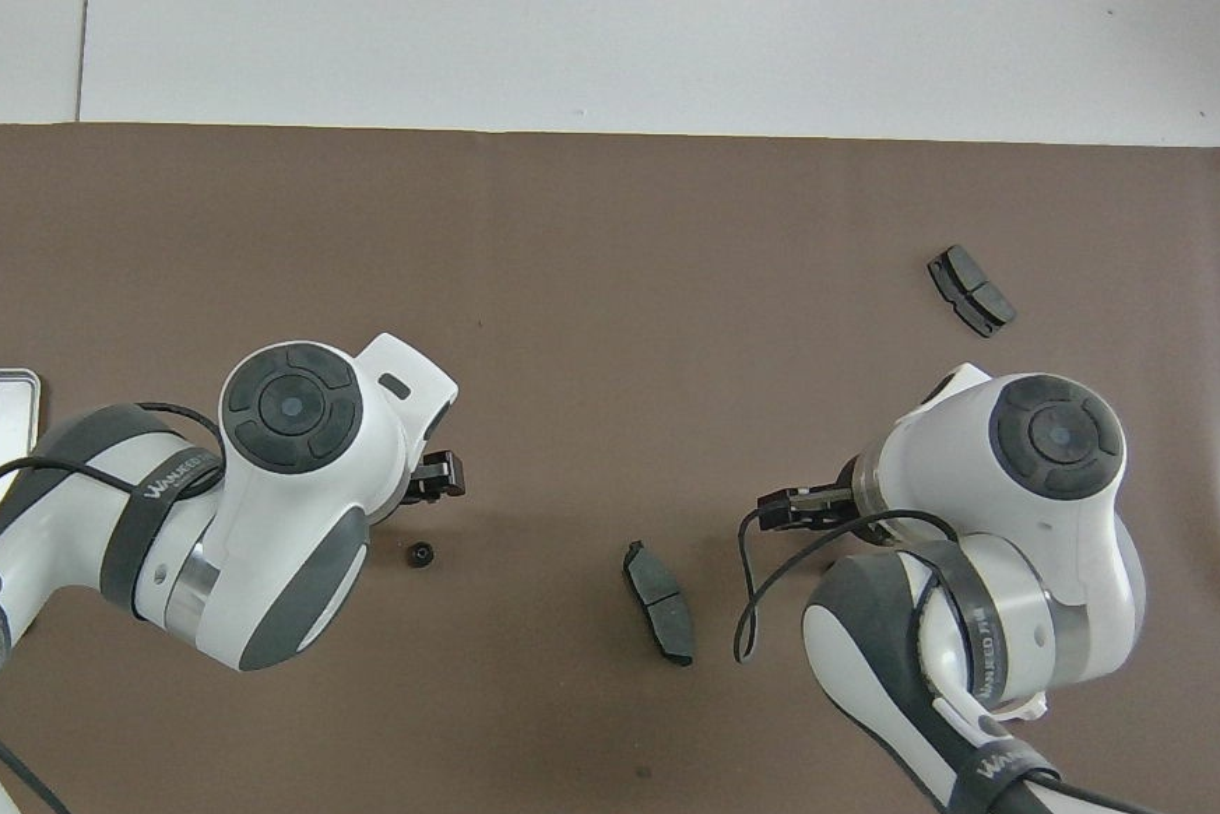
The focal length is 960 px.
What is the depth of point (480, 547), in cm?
87.6
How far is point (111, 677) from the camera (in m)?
0.855
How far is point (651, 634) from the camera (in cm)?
86.0
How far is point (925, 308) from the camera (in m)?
0.903
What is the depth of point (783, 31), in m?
0.959
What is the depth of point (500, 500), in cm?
88.5
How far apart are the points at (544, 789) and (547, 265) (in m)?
0.484
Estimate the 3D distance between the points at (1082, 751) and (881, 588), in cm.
48.1
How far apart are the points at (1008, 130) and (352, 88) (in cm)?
64.1
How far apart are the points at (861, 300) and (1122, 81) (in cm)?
35.6
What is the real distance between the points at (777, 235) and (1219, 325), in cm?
42.1
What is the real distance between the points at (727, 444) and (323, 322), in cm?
39.4
